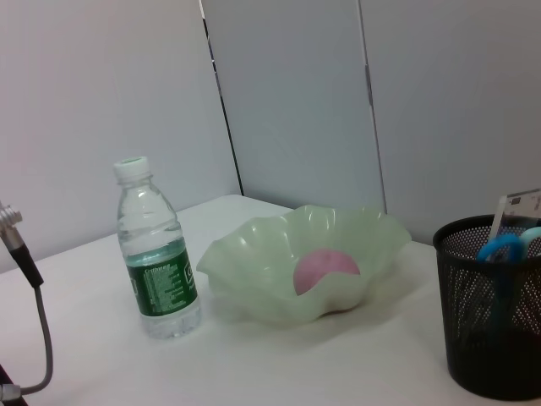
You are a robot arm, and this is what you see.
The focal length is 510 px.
The distance from the camera to the ruler seen at (x=518, y=207) is 30.2 centimetres.
Taking its longest dimension, the bottle seen at (x=156, y=250) measures about 17.7 centimetres.
The camera sees the pale green fruit plate seen at (x=254, y=261) at a depth of 58.9 centimetres.
The bottle seen at (x=156, y=250) appears at a camera distance of 48.1 centimetres.
As far as I can tell, the peach seen at (x=326, y=269) is 47.6 centimetres from the camera.
